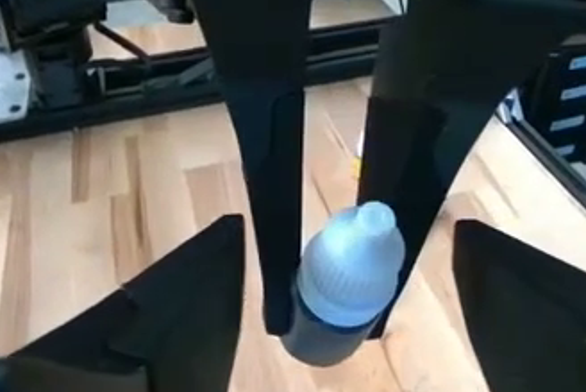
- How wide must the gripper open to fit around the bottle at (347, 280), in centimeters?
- 1.7 cm.
